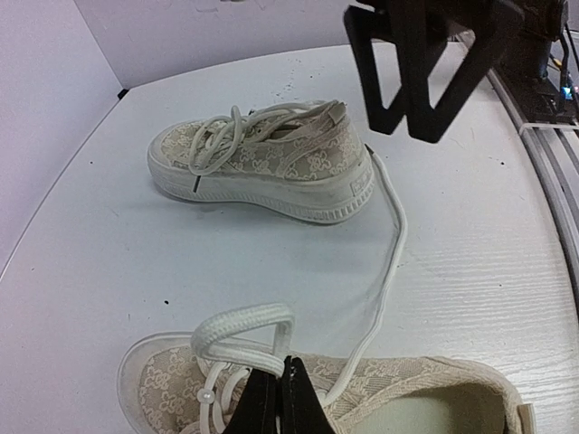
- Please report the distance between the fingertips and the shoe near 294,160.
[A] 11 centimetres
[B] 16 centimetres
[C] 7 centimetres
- B
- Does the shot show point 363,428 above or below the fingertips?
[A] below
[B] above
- A
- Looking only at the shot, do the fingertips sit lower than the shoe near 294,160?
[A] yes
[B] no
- A
